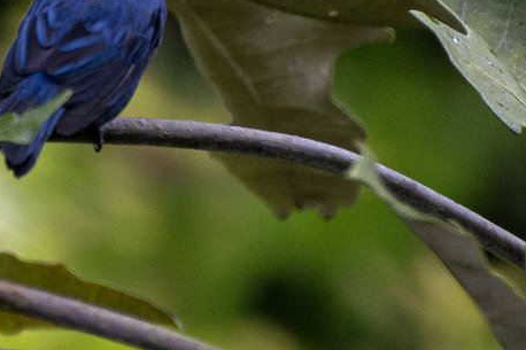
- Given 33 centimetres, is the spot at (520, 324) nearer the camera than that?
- No.
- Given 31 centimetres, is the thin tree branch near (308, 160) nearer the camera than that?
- No.
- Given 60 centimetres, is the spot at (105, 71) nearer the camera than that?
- No.
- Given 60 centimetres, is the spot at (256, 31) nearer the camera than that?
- No.
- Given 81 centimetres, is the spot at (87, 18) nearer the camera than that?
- No.
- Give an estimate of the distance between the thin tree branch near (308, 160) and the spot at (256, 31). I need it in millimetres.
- 138 millimetres.
